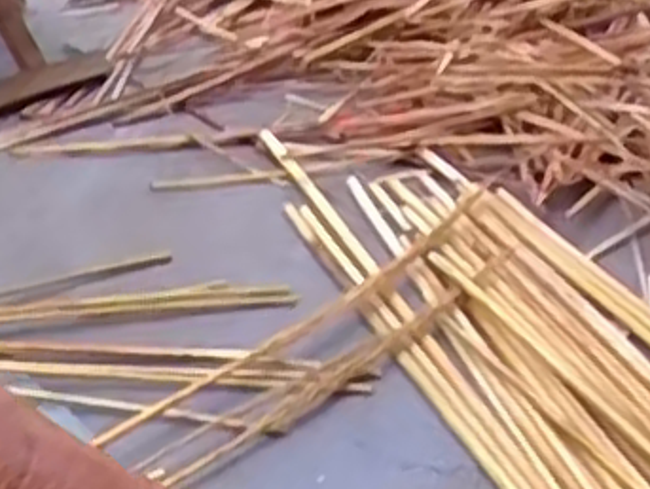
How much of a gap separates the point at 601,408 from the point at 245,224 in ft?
1.224

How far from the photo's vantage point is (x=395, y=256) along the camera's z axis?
104.9 cm

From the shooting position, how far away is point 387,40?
131.2 cm

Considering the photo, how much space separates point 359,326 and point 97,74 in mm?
483

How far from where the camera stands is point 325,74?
4.200ft

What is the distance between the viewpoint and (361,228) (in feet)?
3.583

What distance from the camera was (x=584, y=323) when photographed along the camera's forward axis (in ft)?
3.222

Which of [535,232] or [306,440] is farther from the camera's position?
[535,232]

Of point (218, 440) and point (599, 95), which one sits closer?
point (218, 440)

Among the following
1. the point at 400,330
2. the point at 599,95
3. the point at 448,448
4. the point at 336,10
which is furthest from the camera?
the point at 336,10

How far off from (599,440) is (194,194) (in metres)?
0.456

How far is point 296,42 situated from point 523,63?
25.9cm

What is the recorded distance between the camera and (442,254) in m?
1.043

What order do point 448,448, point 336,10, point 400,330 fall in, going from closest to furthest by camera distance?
point 448,448 < point 400,330 < point 336,10

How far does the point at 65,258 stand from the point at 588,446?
1.643 ft

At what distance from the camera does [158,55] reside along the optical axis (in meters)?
1.311

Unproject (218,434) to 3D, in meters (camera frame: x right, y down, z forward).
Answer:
(-0.080, 0.144, 0.883)

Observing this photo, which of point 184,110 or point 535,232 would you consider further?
point 184,110

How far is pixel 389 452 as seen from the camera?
2.874ft

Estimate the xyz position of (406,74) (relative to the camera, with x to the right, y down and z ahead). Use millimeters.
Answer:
(87, -180, 1250)

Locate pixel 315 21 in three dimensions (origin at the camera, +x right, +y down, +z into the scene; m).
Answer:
(-0.010, -0.249, 1.314)

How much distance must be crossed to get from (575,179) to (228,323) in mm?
359

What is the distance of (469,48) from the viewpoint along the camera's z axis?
126.3 cm
